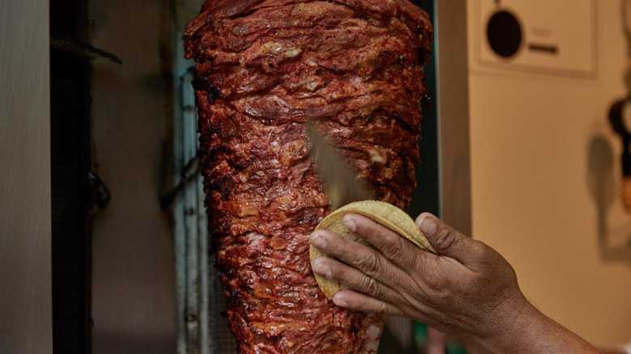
how far between point (400, 294) and the round yellow tortilla seen at (379, 217)
Round it. About 0.10 m.
What distance separates the round yellow tortilla seen at (379, 217) from the camera? Round it. About 0.72 m.
camera to point (400, 294) distance pls
Round it. About 0.78 m.
How much distance separates the camera from point (302, 166)? Round it. About 0.75 m.
Find the depth of point (294, 120). Round it. About 0.75 m.
Let me know the depth of point (349, 182). Round it. About 0.76 m.
